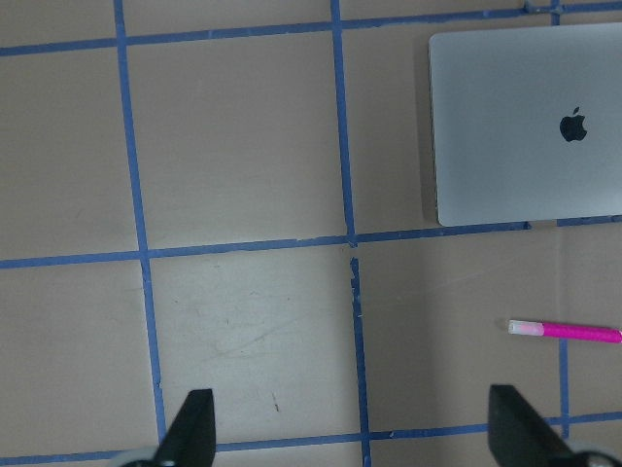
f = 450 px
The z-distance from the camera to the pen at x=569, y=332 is 0.521 m.
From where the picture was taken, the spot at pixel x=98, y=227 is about 0.517 m away.
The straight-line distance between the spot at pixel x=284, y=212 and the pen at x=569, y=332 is 0.357 m.
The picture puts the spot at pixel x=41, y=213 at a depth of 0.515 m.
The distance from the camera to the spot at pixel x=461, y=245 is 0.522 m.
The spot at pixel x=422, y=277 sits 0.525 m from the camera.
